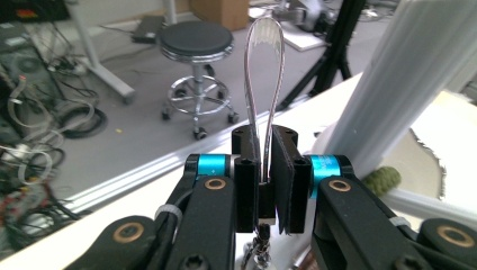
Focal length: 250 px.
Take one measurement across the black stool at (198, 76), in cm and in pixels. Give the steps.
Physical size ≈ 54.6 cm
Opposite edges: (197, 21), (200, 138)
Size in the image = √((200 − 197)² + (138 − 21)²) = 117 px
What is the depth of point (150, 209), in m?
0.30
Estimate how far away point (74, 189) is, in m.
0.99
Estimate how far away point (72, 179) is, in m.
1.02
